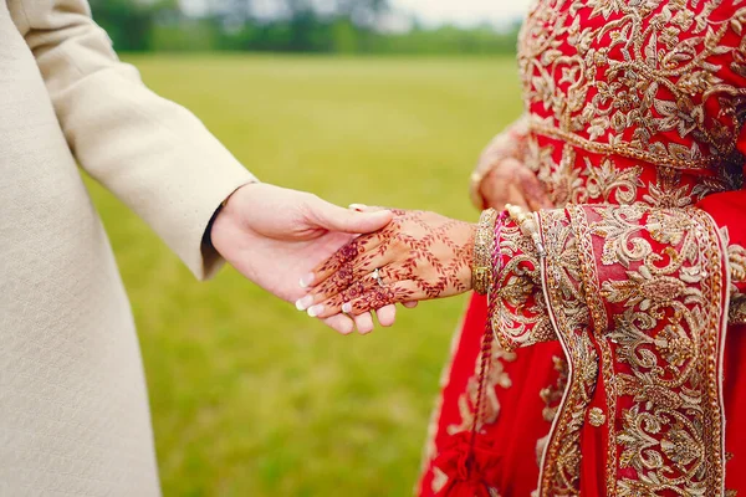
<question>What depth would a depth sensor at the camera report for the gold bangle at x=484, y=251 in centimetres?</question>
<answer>That's 52 cm.</answer>
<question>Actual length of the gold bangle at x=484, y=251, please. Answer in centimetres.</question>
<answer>I'd guess 6 cm.</answer>
